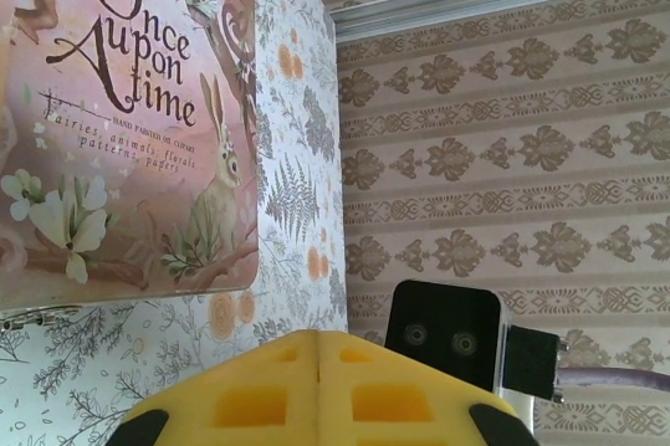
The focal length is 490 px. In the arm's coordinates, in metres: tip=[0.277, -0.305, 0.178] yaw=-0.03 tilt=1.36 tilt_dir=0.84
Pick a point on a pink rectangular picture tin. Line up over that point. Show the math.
Pink rectangular picture tin: pixel (82, 159)
Where the gripper would land: (17, 358)
Offset right in the picture ≈ 0.007 m
Offset up in the picture ≈ 0.057 m
Picture right, in the arm's axes = (cos(yaw), sin(yaw)) = (cos(-0.03), sin(-0.03)) = (1.000, -0.030)
Picture up, in the arm's axes = (-sin(yaw), cos(yaw)) = (0.030, 1.000)
Move = offset right × picture right + offset up × picture up = 0.007 × (1.000, -0.030) + 0.057 × (0.030, 1.000) = (0.009, 0.057) m
Target = tip + move = (0.277, -0.305) + (0.009, 0.057) = (0.286, -0.248) m
Distance to move = √(0.009² + 0.057²) = 0.058 m
Already lined up (within 0.02 m)? 0.058 ≥ 0.02, so no
